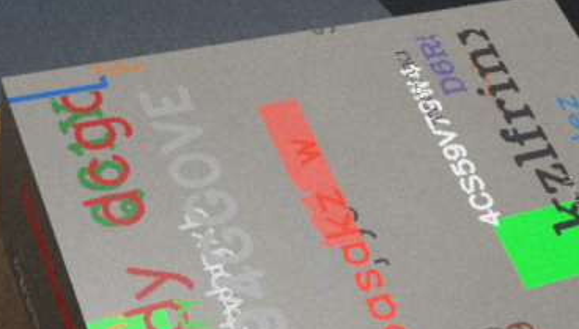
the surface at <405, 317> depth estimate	0.24 m
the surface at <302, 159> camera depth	0.26 m
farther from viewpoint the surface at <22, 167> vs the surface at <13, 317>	the surface at <13, 317>
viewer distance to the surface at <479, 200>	0.26 m
